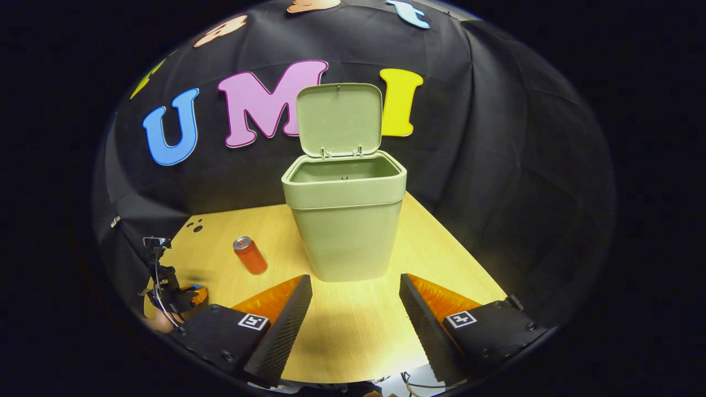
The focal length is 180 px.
Query: Judging by depth only, is the bin at (348, 231) nearer to the viewer than the can at (250, 255)?
Result: yes
Query: Depth to the point at (343, 235), please.
Result: 298 mm
Query: i need the depth for the point at (316, 294)
Result: 351 mm
Query: Let me know the depth of the point at (271, 187).
Result: 641 mm
